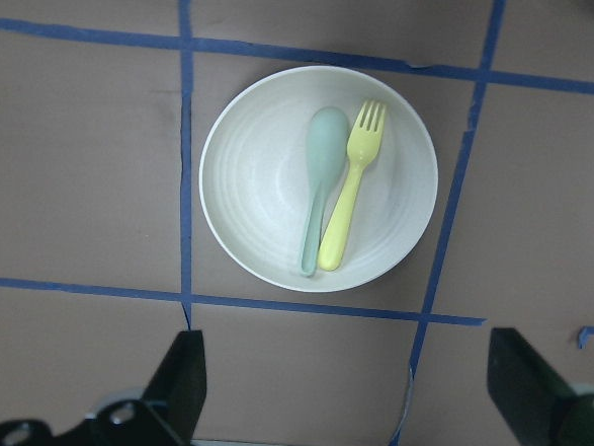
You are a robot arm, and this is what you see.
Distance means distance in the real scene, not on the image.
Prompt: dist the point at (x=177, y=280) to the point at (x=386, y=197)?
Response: 21.2 cm

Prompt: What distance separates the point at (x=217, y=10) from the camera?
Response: 36.4 cm

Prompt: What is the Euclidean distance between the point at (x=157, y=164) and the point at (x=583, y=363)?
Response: 48.1 cm

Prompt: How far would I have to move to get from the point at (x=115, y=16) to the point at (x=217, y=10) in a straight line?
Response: 7.7 cm

